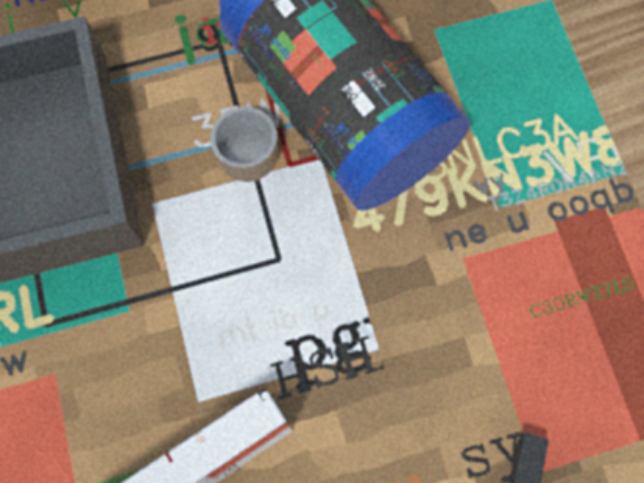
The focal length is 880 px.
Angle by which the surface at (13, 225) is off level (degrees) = 0°
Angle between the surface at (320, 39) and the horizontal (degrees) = 12°
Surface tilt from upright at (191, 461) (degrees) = 90°
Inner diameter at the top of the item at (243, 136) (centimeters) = 2.7 centimetres
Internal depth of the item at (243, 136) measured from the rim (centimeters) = 1.8 centimetres
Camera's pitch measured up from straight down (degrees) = 16°
